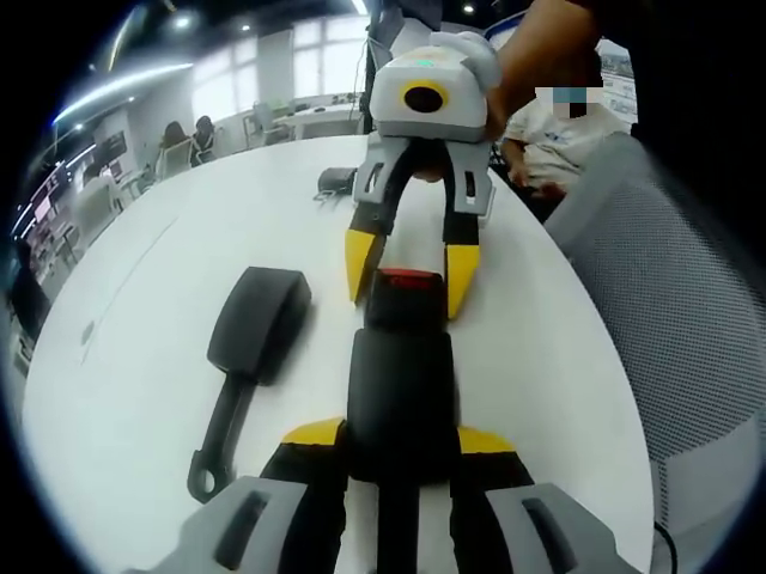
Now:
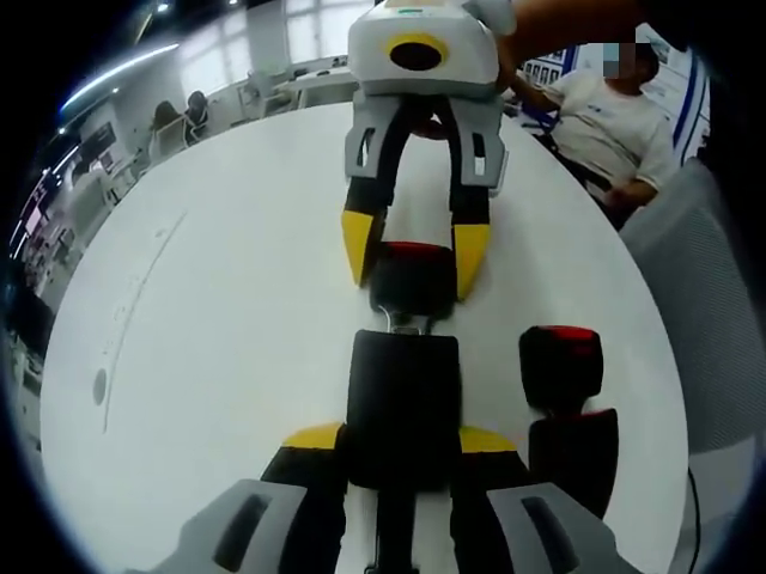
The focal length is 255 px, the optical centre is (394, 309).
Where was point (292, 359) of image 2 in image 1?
[215, 298]
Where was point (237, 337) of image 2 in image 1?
[188, 287]
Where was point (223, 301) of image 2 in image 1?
[187, 268]
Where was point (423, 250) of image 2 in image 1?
moved
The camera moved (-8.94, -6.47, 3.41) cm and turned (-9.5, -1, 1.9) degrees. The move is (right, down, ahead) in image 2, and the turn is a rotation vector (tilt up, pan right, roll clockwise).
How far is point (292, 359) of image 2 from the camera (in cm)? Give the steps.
Match in image 1: (215, 298)
Lens distortion: too large to triangulate
Estimated depth ≈ 14.5 cm
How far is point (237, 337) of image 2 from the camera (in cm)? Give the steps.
Match in image 1: (188, 287)
Lens distortion: too large to triangulate
Estimated depth ≈ 15.1 cm
